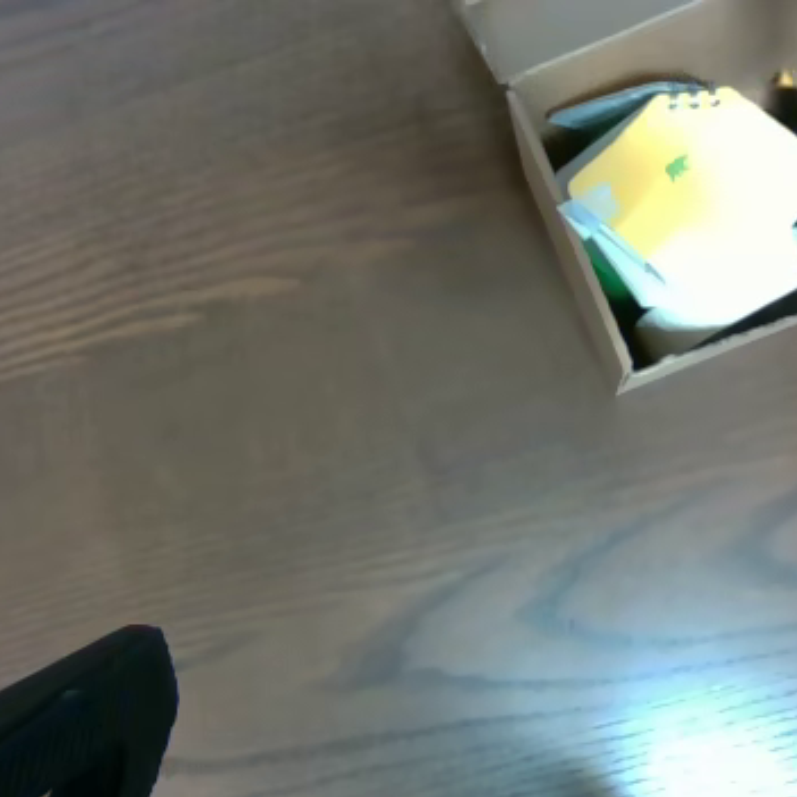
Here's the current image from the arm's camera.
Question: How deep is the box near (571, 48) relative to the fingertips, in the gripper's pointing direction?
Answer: About 280 mm.

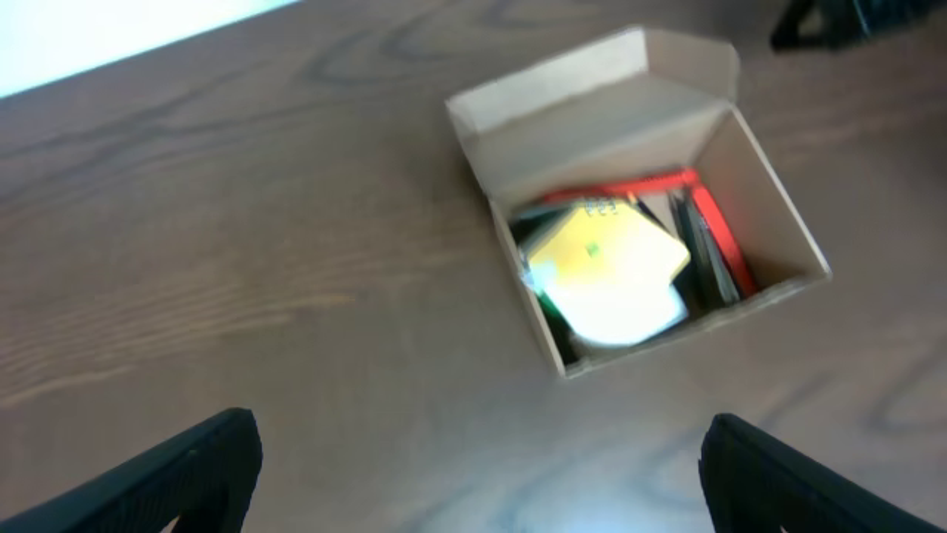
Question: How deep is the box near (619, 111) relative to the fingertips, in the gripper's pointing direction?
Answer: About 340 mm.

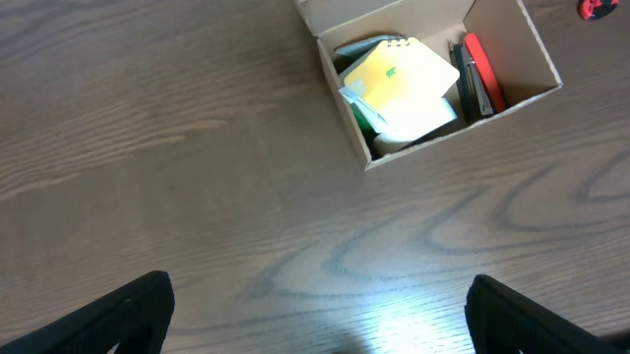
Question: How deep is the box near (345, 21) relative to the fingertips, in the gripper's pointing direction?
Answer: About 280 mm.

